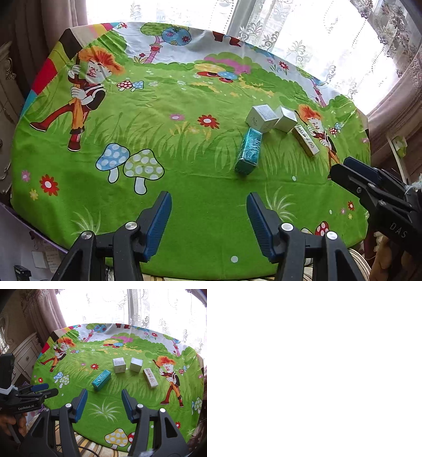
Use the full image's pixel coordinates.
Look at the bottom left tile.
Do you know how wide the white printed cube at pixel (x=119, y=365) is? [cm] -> ~4.3cm
